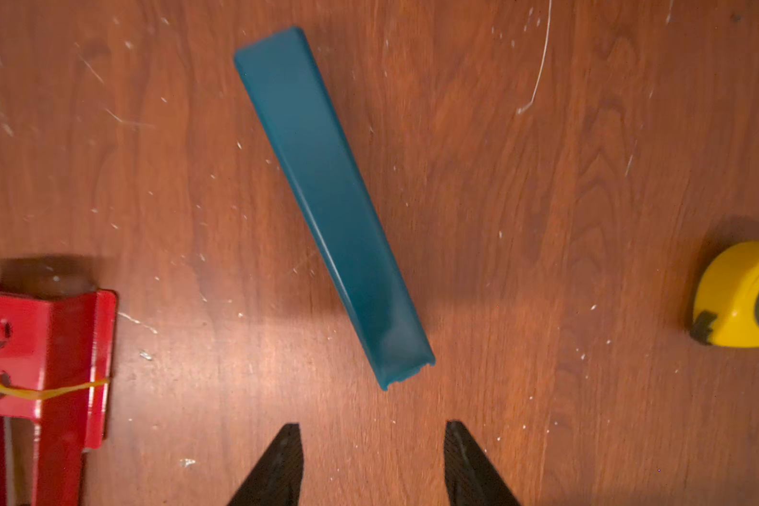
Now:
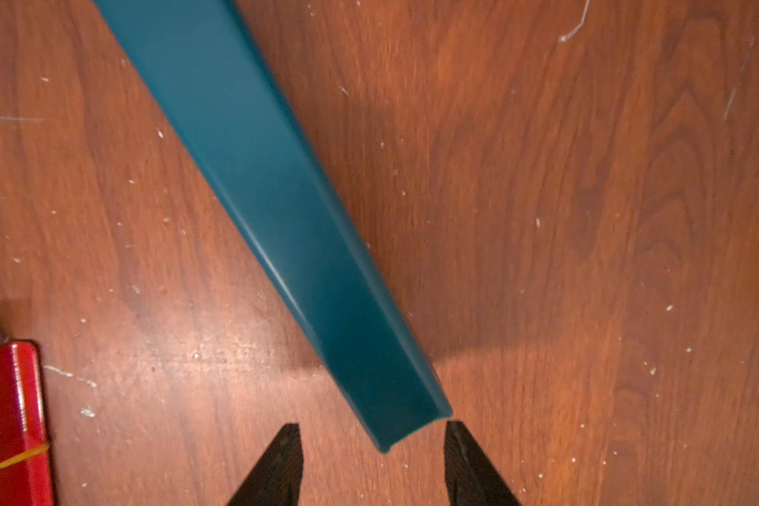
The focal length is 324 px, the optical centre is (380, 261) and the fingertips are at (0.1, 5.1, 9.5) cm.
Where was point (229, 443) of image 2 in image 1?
[255, 392]
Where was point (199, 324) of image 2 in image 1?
[246, 289]
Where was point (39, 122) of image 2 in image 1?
[153, 128]
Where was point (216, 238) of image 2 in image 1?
[268, 224]
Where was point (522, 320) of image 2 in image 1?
[487, 307]
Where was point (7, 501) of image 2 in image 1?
[72, 423]
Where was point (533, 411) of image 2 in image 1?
[494, 382]
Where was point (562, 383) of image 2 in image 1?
[515, 361]
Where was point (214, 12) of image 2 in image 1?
[303, 77]
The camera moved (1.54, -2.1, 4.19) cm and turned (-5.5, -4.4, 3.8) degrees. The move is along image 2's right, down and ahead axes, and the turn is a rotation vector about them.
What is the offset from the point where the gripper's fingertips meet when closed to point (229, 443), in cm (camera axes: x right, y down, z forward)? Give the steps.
Same point in image 1: (255, 392)
Lens distortion: small
With the camera's turn undone = (255, 392) rotated by (5.5, 4.4, -3.8) degrees = (294, 361)
Shift in y = 361 − 443 = -82 px
Pixels from centre = 361 − 261 = 100 px
Depth = (focal length × move down − pixels from centre × move ahead) / shift = (324 × (-2.1) − 100 × 4.19) / (-82) = (-680.4 − 419) / (-82) = -1099.4 / (-82) = 13.4 cm
Right of the camera ≈ -6.2 cm
Down from the camera ≈ 7.0 cm
From the fingertips = (right, down, depth) − fingertips = (-6.2, 7.0, 13.4) − (0.1, 5.1, 9.5) = (-6.3, 1.9, 3.9) cm
Between the fingers? no
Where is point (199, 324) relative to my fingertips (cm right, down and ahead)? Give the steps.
Same point in image 1: (246, 289)
Lens distortion: small
With the camera's turn undone = (246, 289) rotated by (5.5, 4.4, -3.8) degrees = (276, 265)
Shift in x = 276 − 199 = 77 px
Pixels from centre = 276 − 380 = -104 px
Depth = (focal length × move right − pixels from centre × move ahead) / shift = (324 × 1.54 − (-104) × 4.19) / 77 = (498.96 − (-435.76)) / 77 = 934.72 / 77 = 12.1 cm
Right of the camera ≈ -6.8 cm
Down from the camera ≈ 2.2 cm
From the fingertips = (right, down, depth) − fingertips = (-6.8, 2.2, 12.1) − (0.1, 5.1, 9.5) = (-6.9, -2.9, 2.6) cm
Between the fingers? no
